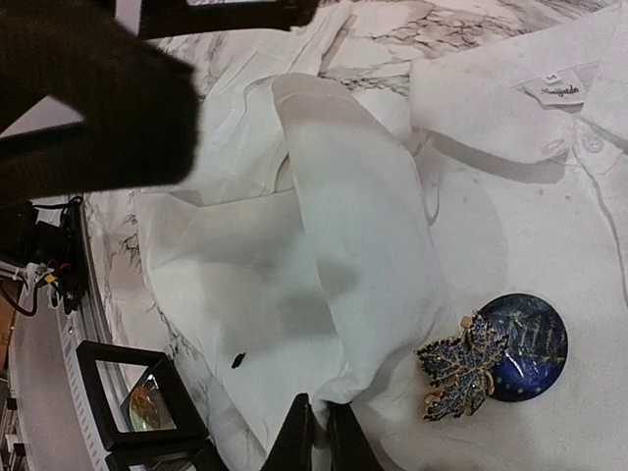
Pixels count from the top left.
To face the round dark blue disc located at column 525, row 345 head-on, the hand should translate 3.1 inches right and 0.1 inches up.
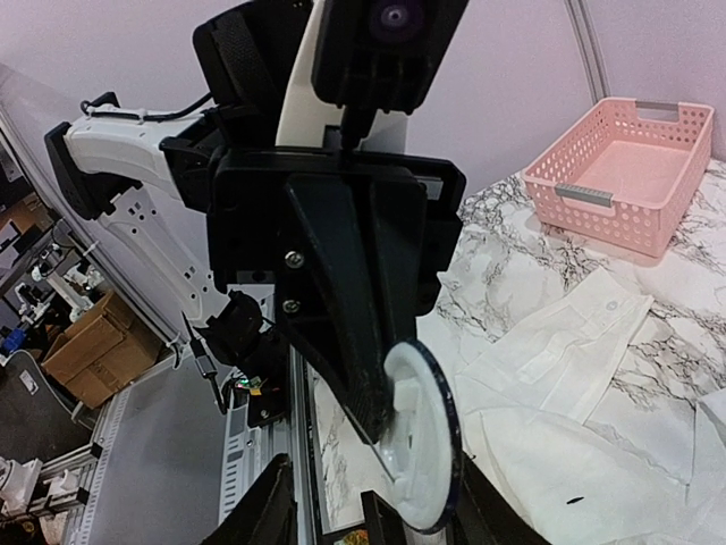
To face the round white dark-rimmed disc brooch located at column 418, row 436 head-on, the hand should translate 0.4 inches right and 1.1 inches up.
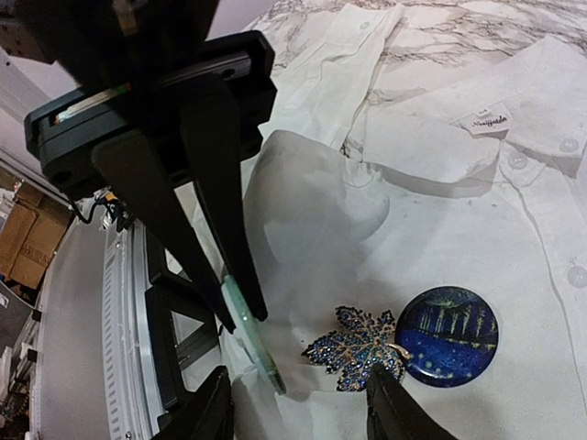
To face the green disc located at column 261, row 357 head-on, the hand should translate 0.4 inches left and 0.5 inches up.
